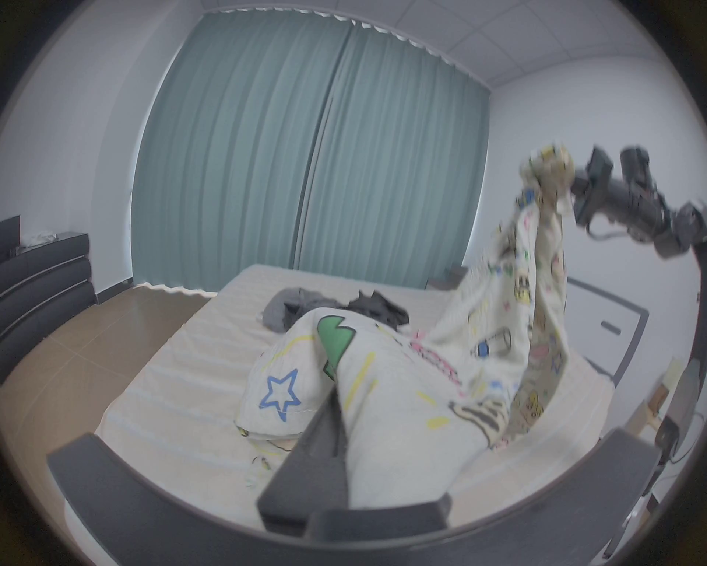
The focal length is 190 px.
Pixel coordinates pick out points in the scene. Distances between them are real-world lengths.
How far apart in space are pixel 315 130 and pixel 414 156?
0.874 metres

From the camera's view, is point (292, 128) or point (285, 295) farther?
point (292, 128)

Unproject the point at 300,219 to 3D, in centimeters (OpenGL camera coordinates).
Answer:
(-40.6, 49.2, -141.6)

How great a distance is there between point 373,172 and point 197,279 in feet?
5.815

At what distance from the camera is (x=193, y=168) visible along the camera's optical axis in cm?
109.0

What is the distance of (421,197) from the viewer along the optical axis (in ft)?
5.230

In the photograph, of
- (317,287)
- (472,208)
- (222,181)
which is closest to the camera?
(317,287)

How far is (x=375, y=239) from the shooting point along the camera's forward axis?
63.96 inches

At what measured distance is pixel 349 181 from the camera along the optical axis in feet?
4.654

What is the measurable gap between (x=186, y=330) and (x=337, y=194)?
1.351m

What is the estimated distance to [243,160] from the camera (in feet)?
3.868

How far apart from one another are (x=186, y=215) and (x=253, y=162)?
70.9cm

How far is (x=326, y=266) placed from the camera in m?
1.602

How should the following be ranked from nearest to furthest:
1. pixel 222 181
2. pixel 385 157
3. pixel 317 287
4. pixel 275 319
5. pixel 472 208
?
1. pixel 275 319
2. pixel 317 287
3. pixel 222 181
4. pixel 385 157
5. pixel 472 208

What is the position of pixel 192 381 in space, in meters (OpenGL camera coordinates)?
(-0.339, -0.210, -0.302)

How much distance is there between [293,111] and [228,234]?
3.605 feet

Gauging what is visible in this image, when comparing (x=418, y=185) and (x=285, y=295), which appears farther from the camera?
(x=418, y=185)

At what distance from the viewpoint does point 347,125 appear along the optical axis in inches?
49.68

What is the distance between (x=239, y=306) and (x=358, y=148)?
143.8 centimetres

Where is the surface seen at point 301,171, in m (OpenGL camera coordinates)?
(-0.388, 0.843, -1.301)

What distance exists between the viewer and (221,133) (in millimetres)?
1056

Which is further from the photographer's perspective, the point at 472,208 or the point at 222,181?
the point at 472,208

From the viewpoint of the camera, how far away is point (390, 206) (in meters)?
1.561
